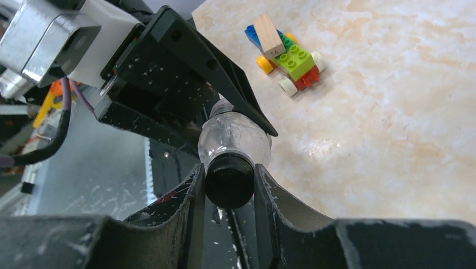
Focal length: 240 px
[request] The bottle at <233, 141> to the black cap at <230, 173>, how far?
1. 33 mm
2. 54 mm
[reply] 1
[request] Do you know how wide the wooden block is?
[reply] 23 mm
[request] What's the depth to the black cap?
1. 135 mm
2. 262 mm
3. 36 mm
4. 70 mm
[reply] 1
[request] Along the viewing direction, how far away is the wooden block?
1. 451 mm
2. 310 mm
[reply] 2
